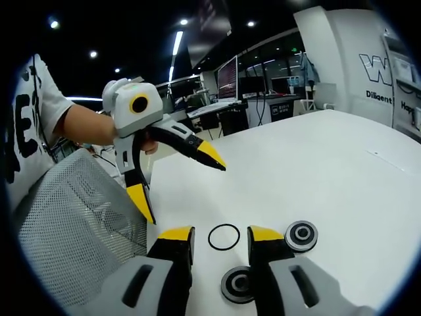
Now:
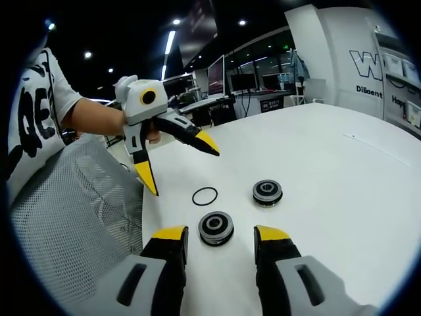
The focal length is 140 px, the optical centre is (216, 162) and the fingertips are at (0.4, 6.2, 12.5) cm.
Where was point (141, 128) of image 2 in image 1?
[134, 140]
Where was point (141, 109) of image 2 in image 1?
[132, 119]
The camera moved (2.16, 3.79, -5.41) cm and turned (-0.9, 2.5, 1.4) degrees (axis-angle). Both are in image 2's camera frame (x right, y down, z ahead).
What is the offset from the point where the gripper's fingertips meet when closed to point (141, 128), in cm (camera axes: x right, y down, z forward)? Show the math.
Match in image 1: (134, 140)
Lens distortion: too large to triangulate
Estimated depth ~ 20.0 cm
Right of the camera ~ -12.2 cm
Down from the camera ~ -5.6 cm
From the fingertips = (right, down, depth) - fingertips = (-12.2, -5.6, 20.0) - (0.4, 6.2, 12.5) = (-12.6, -11.8, 7.5) cm
Between the fingers? no
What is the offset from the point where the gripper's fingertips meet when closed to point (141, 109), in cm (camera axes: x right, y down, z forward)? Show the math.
Match in image 1: (132, 119)
Lens distortion: too large to triangulate
Estimated depth ~ 18.2 cm
Right of the camera ~ -11.5 cm
Down from the camera ~ -8.2 cm
From the fingertips = (right, down, depth) - fingertips = (-11.5, -8.2, 18.2) - (0.4, 6.2, 12.5) = (-11.9, -14.4, 5.7) cm
Between the fingers? no
